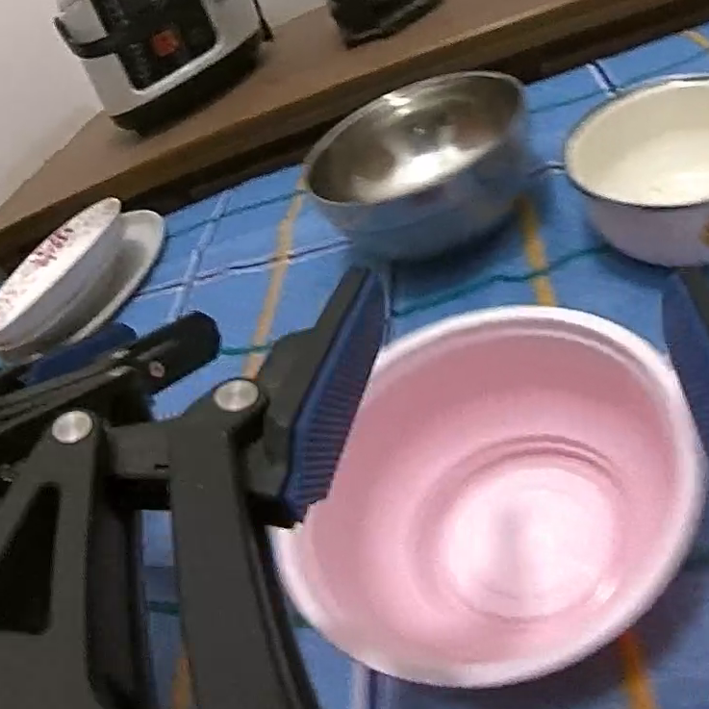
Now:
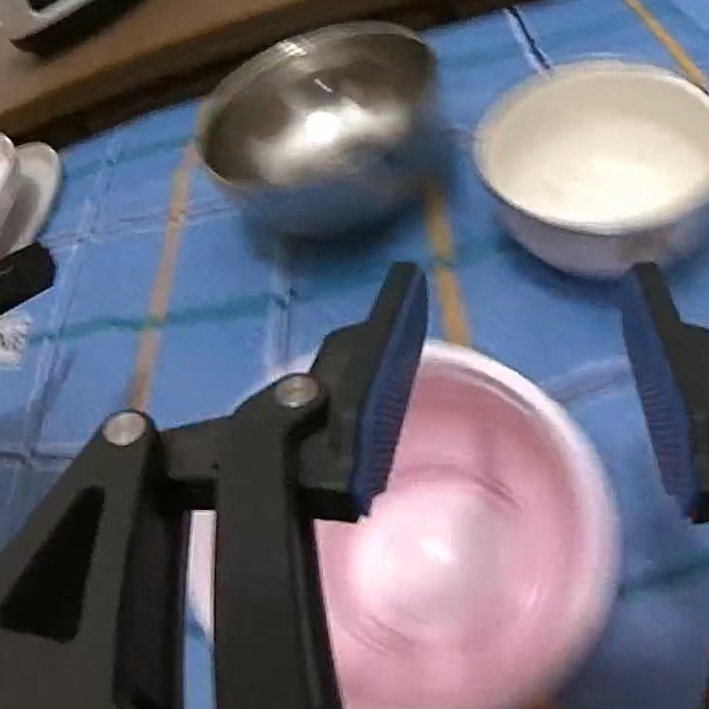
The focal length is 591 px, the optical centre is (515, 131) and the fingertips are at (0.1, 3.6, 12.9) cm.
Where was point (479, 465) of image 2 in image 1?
[579, 438]
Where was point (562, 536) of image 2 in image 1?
[656, 503]
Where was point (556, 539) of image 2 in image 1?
[649, 506]
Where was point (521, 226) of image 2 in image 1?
[609, 223]
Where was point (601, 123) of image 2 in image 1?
[679, 135]
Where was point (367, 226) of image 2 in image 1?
[464, 247]
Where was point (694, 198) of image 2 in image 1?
out of view
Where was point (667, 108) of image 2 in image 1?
out of view
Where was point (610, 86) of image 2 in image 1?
[682, 98]
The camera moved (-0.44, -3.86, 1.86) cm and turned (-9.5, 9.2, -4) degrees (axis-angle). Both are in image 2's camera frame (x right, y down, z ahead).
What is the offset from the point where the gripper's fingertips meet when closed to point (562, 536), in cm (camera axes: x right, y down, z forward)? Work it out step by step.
Match in image 1: (656, 503)
Lens distortion: too large to triangulate
Depth ≈ 13.3 cm
Right of the camera ≈ 1.3 cm
Down from the camera ≈ 11.0 cm
Offset = (right, down, depth) - fingertips = (1.3, 11.0, 13.3) - (0.1, 3.6, 12.9) = (1.2, 7.4, 0.4) cm
Would closing now pinch that exact spot? no
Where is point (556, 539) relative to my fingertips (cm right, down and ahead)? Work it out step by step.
Match in image 1: (649, 506)
Lens distortion: too large to triangulate
Depth ≈ 13.9 cm
Right of the camera ≈ 1.2 cm
Down from the camera ≈ 11.6 cm
Offset = (right, down, depth) - fingertips = (1.2, 11.6, 13.9) - (0.1, 3.6, 12.9) = (1.1, 8.0, 1.0) cm
Would closing now pinch that exact spot? no
